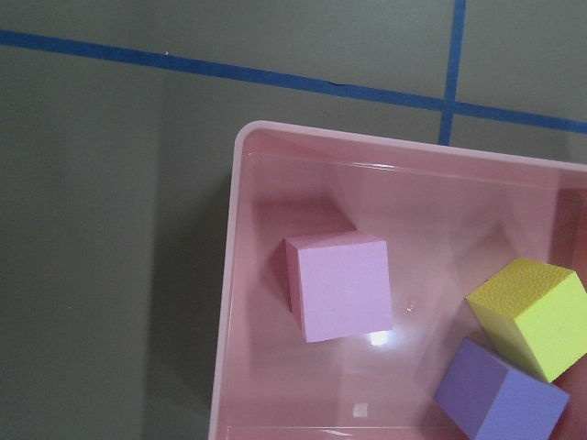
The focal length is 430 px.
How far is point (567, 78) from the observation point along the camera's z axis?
1.204 feet

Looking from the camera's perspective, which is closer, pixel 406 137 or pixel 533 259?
pixel 406 137

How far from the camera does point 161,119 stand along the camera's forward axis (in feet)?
1.04

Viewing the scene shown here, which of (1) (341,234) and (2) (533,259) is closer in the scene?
(1) (341,234)

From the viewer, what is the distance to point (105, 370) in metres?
0.33

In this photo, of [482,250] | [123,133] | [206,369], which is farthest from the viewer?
[482,250]

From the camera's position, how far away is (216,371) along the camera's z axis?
0.24 metres

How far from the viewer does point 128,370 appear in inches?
13.04

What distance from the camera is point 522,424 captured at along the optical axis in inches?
12.71

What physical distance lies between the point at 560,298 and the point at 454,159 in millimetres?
144

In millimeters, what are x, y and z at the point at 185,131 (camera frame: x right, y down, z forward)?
(-81, -68, 320)

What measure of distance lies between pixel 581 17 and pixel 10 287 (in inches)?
20.09

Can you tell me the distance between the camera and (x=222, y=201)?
1.079 ft

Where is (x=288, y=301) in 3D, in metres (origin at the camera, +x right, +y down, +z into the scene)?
(-0.004, 0.064, 0.341)

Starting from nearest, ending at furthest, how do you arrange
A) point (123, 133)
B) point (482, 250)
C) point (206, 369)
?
point (123, 133) < point (206, 369) < point (482, 250)

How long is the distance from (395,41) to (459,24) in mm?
56

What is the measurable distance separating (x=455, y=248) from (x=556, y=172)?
0.10 meters

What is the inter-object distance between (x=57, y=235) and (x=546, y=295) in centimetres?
36.3

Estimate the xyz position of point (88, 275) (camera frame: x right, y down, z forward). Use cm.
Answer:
(-15.4, 4.0, 32.0)

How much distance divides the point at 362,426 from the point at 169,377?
166mm

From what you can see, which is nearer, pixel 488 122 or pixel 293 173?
pixel 293 173

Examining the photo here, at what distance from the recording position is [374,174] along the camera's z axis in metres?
0.34

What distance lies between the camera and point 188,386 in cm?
34.0
